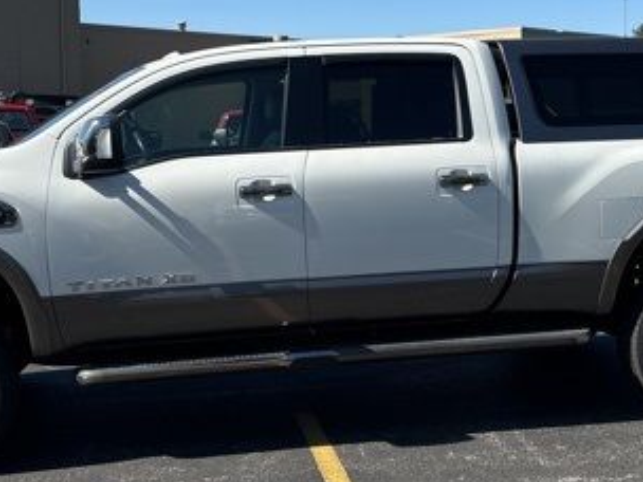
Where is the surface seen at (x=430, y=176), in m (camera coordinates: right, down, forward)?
(0.56, -0.33, 5.41)

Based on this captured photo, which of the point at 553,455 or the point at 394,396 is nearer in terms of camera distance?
the point at 553,455

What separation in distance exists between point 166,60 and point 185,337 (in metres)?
1.44

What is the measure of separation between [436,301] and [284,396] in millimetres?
1438

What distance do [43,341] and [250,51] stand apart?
1804 mm

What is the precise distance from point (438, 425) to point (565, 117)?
1.83m

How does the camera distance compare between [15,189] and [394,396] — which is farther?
[394,396]

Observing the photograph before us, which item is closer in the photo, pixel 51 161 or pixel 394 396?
pixel 51 161

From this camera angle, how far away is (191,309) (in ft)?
17.3

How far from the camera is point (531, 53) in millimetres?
5785

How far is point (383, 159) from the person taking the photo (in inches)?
212

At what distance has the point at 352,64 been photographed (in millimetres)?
5563

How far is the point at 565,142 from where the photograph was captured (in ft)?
18.5

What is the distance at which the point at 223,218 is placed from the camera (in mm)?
5210

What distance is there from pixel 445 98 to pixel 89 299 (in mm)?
2115

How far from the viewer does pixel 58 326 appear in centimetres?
517

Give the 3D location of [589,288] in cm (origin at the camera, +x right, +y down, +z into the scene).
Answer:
(144, 25, 571)

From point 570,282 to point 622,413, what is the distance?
936 millimetres

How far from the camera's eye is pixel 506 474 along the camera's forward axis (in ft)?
16.7

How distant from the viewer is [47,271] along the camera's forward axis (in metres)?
5.11

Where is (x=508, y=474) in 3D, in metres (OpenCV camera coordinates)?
(0.89, 1.11, 5.08)
